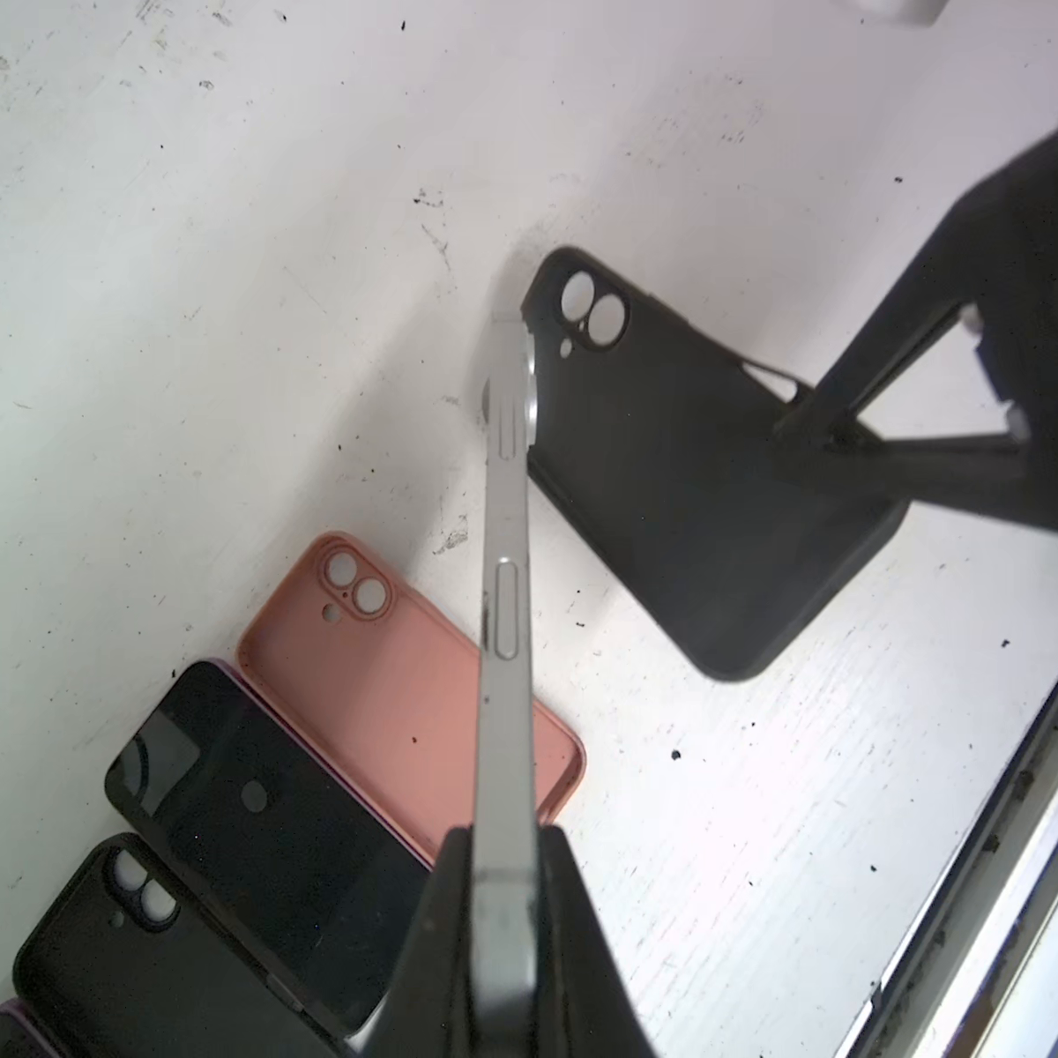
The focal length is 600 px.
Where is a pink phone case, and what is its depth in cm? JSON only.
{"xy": [368, 681], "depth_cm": 26.1}
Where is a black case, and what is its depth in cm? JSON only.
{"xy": [733, 548], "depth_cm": 17.6}
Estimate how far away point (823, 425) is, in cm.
15.6
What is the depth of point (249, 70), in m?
0.323
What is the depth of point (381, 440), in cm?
28.1
